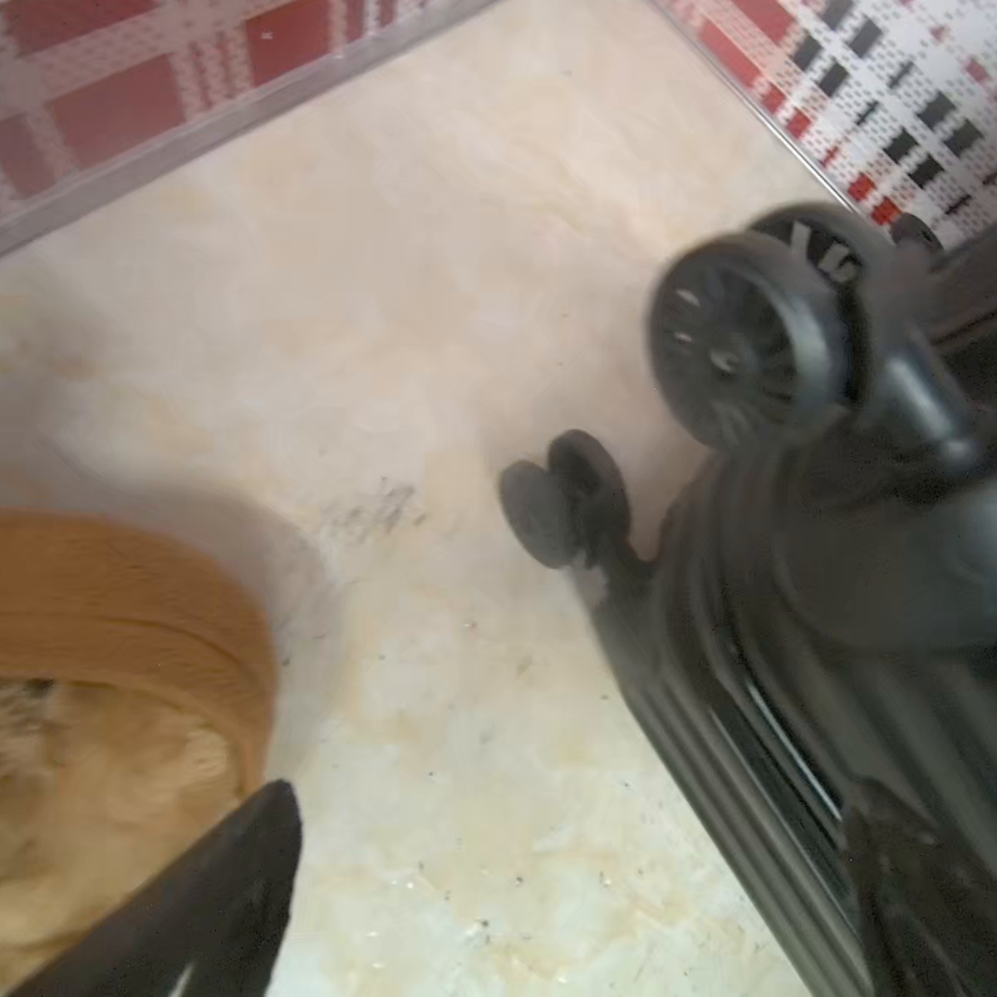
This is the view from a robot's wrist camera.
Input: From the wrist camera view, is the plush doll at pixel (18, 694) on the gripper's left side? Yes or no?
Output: yes
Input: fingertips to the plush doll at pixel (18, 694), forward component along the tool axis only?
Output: 0.036 m
